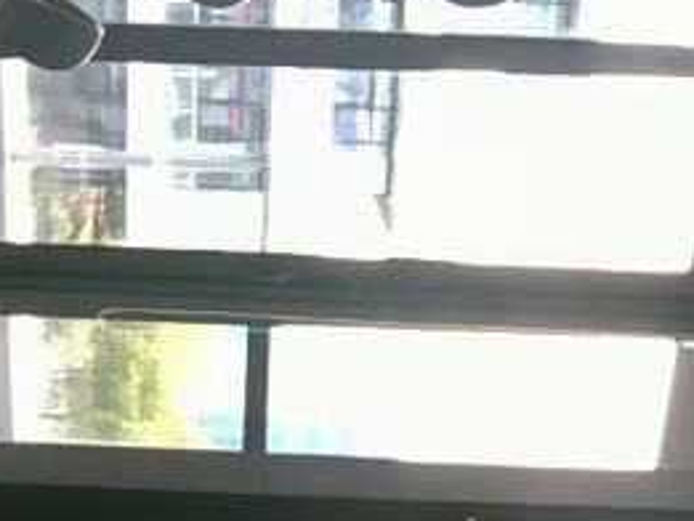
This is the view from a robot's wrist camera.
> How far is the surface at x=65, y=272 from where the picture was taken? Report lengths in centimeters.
270.0 cm.
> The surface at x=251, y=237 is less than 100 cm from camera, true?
Nope.
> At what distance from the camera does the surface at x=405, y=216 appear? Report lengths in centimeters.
266.4 cm.
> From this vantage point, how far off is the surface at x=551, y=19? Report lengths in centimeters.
255.2 cm.
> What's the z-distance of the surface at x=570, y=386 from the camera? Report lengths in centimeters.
273.7 cm.
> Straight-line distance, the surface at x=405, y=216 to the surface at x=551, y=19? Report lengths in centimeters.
52.8 cm.
